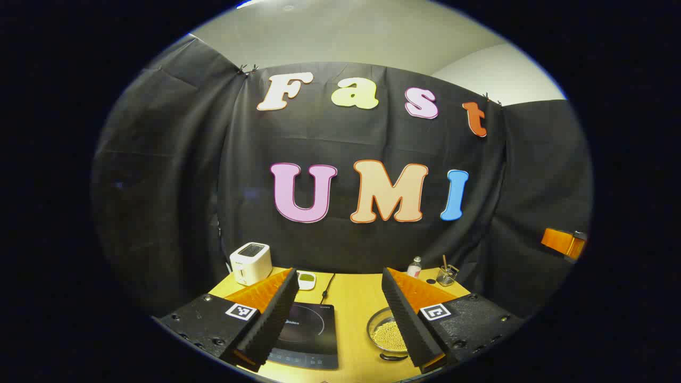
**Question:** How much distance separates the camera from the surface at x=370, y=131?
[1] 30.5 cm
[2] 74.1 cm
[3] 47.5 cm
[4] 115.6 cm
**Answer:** [2]

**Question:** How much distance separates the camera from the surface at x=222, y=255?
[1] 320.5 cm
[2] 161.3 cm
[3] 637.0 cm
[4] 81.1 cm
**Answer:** [4]

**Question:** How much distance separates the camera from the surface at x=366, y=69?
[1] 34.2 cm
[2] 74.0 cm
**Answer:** [2]

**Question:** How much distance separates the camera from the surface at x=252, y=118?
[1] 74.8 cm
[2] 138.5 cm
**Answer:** [1]

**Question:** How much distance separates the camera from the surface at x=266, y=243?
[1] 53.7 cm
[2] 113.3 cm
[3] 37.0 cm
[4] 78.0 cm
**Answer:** [4]

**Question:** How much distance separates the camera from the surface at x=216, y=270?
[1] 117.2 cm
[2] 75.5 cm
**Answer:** [2]

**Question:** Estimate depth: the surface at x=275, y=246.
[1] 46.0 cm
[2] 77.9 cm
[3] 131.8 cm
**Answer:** [2]

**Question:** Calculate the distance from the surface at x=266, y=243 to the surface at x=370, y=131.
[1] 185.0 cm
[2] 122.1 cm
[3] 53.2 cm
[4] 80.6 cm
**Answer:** [4]

